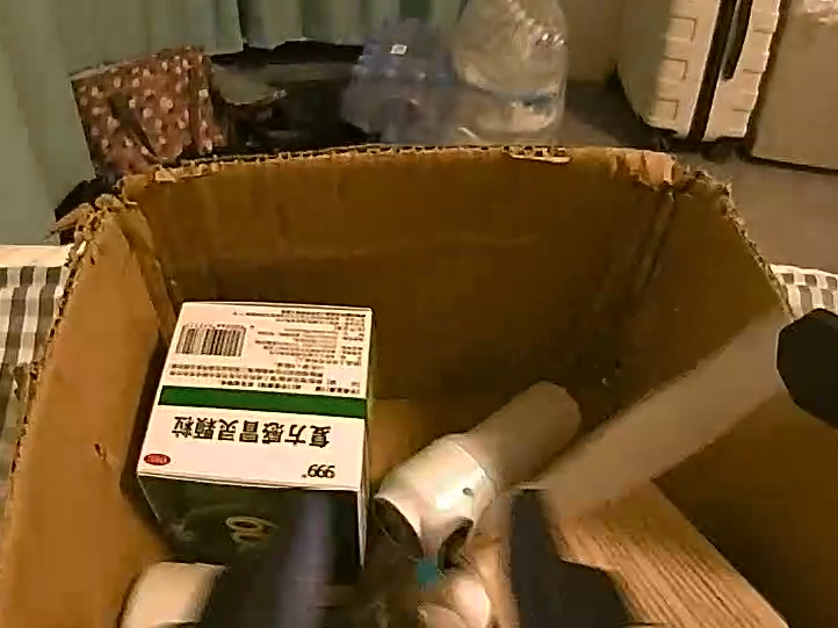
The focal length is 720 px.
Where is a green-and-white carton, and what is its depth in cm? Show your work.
Position in the image: (264, 417)
Edges: (145, 434), (366, 444)
Size in pixels = sqrt((366 - 145)^2 + (444 - 434)^2) = 221 px
Real size ≈ 7.3 cm
Depth = focal length * real size / size in pixels = 720 * 7.3 / 221 = 23.8 cm
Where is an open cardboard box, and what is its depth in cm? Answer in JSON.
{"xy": [438, 254], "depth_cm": 26.5}
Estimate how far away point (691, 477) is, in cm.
24.9
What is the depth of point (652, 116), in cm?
153.2
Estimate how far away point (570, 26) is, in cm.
177.5
